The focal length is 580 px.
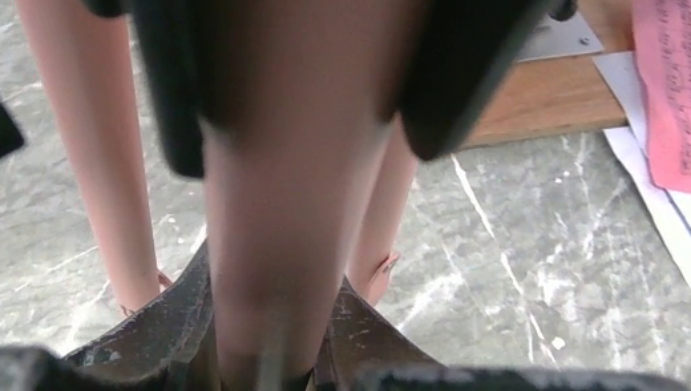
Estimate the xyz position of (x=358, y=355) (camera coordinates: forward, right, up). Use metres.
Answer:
(0.081, 0.002, -0.022)

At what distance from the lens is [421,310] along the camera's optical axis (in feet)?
1.167

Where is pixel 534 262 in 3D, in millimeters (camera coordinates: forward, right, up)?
(386, 123, -44)

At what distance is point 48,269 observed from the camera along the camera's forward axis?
1.075ft

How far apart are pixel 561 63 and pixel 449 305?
23.1 centimetres

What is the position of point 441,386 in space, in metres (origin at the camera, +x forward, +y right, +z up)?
(0.034, 0.005, -0.011)

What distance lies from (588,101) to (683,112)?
73 millimetres

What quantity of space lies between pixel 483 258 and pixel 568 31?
22.8cm

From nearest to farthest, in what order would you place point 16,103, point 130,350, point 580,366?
point 130,350 < point 580,366 < point 16,103

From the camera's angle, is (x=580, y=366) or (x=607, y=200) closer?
(x=580, y=366)

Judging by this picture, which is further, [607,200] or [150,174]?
[607,200]

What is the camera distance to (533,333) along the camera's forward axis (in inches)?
14.17

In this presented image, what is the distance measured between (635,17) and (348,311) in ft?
1.617

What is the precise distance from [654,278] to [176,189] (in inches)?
12.64

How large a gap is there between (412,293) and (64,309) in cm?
20.6

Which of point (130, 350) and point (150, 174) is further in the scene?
point (150, 174)

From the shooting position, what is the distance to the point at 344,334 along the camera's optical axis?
8.8 cm

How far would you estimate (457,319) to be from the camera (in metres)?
0.356

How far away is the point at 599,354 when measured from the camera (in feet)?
1.184

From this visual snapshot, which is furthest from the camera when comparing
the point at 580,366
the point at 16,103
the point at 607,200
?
the point at 607,200

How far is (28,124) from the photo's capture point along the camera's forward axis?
37.5 centimetres

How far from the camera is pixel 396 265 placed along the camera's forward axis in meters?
0.368

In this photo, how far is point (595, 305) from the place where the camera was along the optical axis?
37.8 cm
